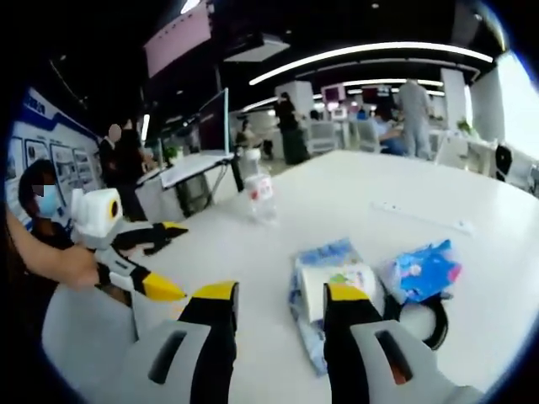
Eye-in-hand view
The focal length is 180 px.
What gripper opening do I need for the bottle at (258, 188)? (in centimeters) 6.1 cm
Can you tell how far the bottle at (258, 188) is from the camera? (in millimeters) About 395 mm.
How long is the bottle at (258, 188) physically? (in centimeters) close to 18.0 cm
